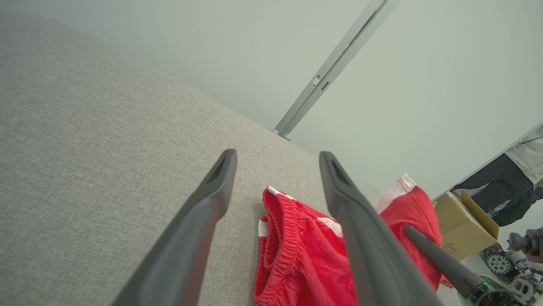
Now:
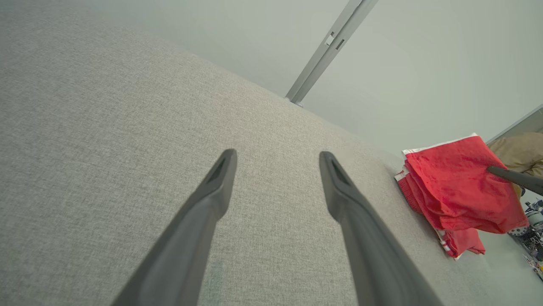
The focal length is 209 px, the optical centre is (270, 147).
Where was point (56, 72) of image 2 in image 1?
[71, 102]
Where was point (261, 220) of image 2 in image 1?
[242, 244]
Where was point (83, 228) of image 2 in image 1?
[85, 241]
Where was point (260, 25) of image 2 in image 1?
[254, 65]
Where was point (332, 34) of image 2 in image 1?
[318, 77]
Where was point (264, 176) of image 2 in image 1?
[248, 203]
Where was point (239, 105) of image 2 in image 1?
[230, 137]
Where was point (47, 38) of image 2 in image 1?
[65, 70]
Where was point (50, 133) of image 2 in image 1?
[63, 155]
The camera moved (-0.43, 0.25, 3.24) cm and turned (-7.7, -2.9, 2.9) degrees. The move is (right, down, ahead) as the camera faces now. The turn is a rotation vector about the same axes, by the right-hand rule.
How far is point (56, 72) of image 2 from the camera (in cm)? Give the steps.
Match in image 1: (71, 102)
Lens distortion: too large to triangulate
Depth ≈ 18.1 cm
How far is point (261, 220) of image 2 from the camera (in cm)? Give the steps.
Match in image 1: (242, 244)
Lens distortion: small
Without the rotation = (242, 244) rotated by (7.7, 2.9, -2.9) degrees = (258, 212)
Shift in y = 212 - 220 = -8 px, too small to triangulate
Depth ≈ 19.4 cm
